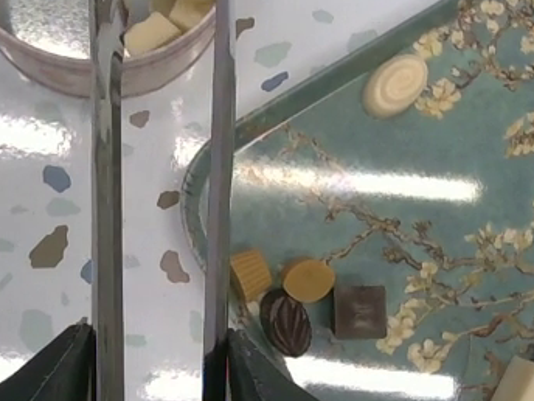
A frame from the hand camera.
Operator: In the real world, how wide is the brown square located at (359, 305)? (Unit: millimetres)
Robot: 26 millimetres.
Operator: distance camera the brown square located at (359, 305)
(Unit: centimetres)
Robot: 30.3 centimetres.
